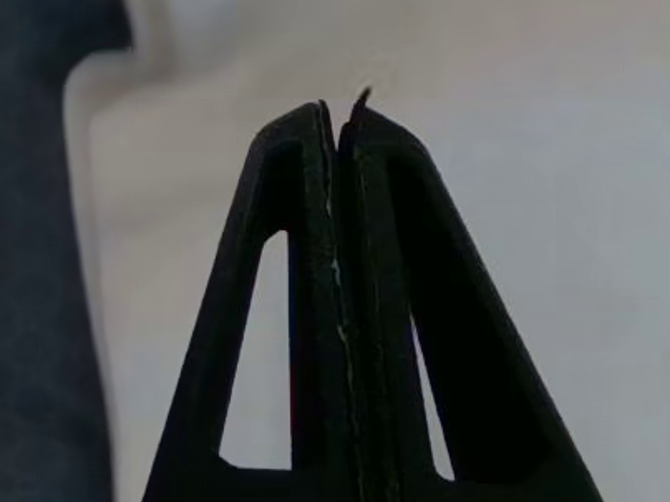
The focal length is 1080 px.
* **measured distance the spot at <135, 290> to the spot at <209, 42> (millimetres):** 41
* **distance camera to the spot at <652, 82> (millimetres):** 179
* **direct distance the spot at <577, 368>–the spot at <92, 275> (millimetres):** 82
* **sensor-to-spot at <92, 275> distance (millimetres):** 164
* **distance camera to the spot at <476, 96> (millimetres):** 174
* **the spot at <209, 42> depth (from camera) (millimetres):** 151
* **direct distance the spot at <652, 82>–the spot at <599, 231> (millimetres):** 26
